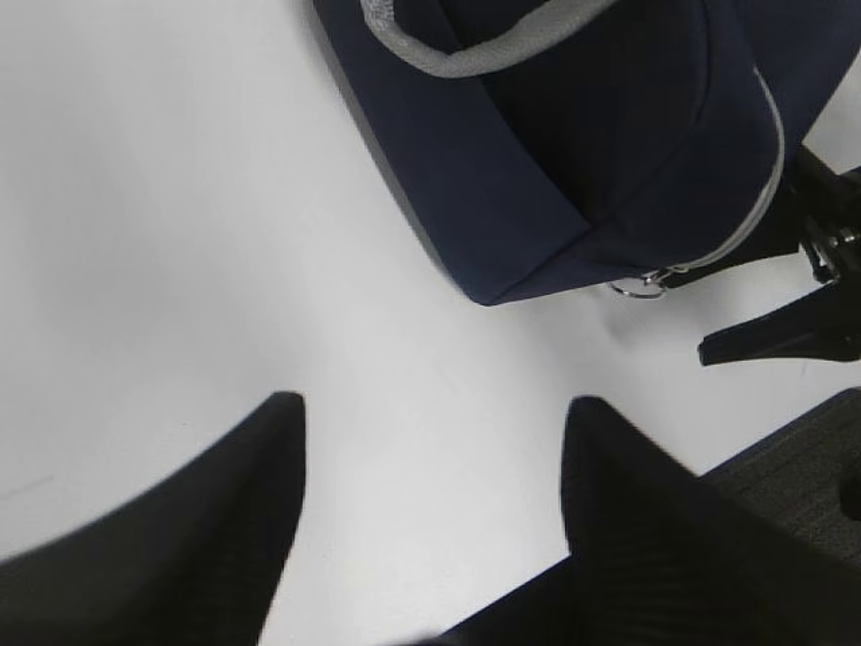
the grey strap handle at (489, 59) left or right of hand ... right
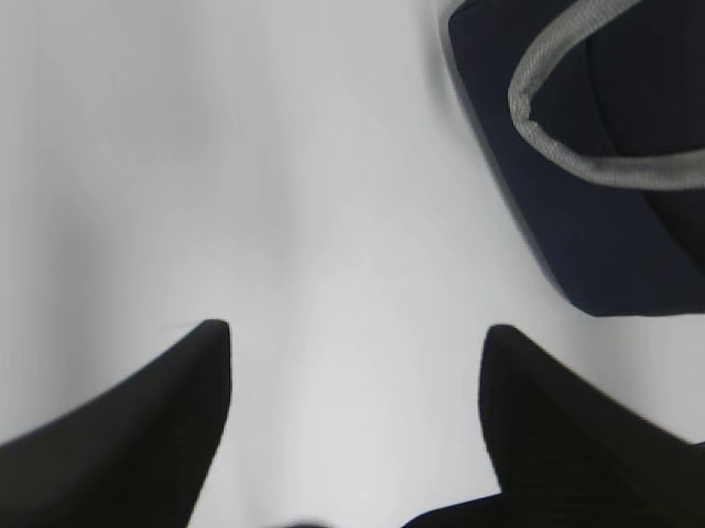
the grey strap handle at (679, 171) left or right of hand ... right
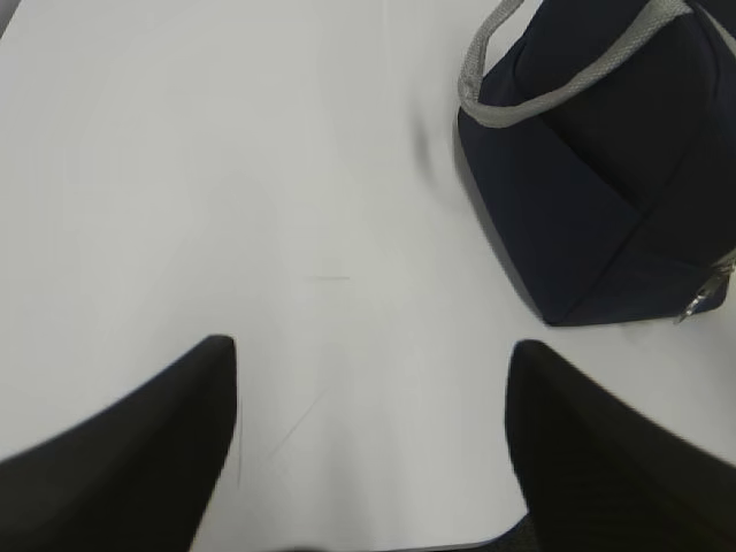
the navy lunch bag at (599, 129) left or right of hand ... right
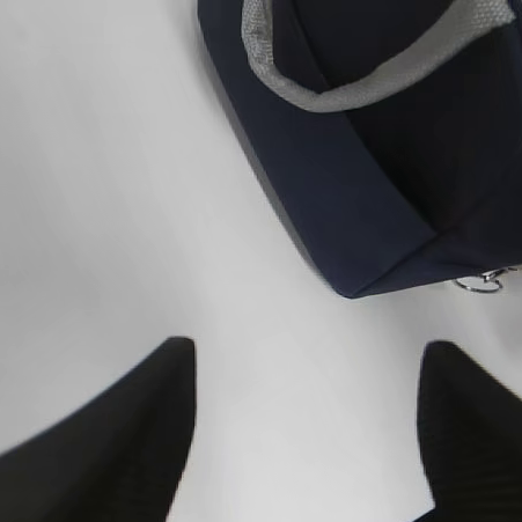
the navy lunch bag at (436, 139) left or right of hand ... right
